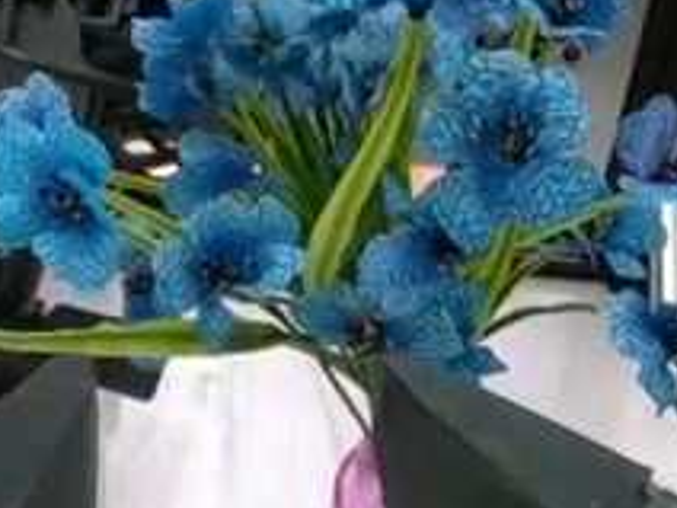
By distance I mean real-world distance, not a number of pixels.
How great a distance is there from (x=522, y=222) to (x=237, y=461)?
326 millimetres

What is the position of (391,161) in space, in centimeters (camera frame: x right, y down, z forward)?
(1.0, -2.0, 22.4)

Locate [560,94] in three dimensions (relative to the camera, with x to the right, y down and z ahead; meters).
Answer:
(0.040, -0.030, 0.205)

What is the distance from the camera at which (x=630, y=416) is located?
589 millimetres

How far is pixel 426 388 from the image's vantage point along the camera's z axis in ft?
0.319

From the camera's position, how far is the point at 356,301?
21.8cm

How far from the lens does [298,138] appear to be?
25.7 cm

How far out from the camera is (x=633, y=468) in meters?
0.083

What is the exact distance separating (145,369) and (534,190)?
280 millimetres

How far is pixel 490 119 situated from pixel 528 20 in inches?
1.72

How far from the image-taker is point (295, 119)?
259 mm

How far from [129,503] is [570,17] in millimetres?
313

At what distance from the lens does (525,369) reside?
0.617m

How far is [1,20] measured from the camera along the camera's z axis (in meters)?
0.393

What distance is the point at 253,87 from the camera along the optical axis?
0.858 feet

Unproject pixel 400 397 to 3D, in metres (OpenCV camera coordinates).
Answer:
(0.005, 0.013, 0.100)

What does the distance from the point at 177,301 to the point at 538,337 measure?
46.8cm
